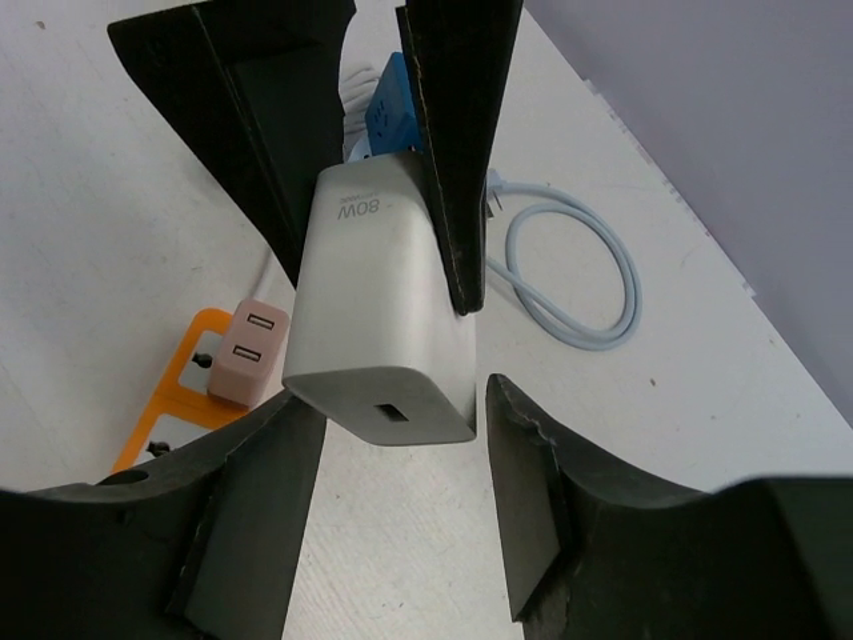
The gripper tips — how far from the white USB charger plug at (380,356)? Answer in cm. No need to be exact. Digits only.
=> 5
